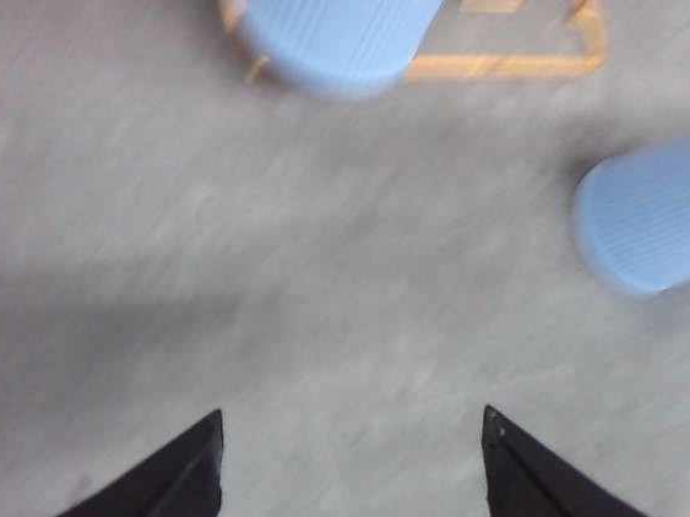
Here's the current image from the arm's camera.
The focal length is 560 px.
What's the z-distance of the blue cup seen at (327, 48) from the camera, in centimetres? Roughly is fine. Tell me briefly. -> Around 21cm.
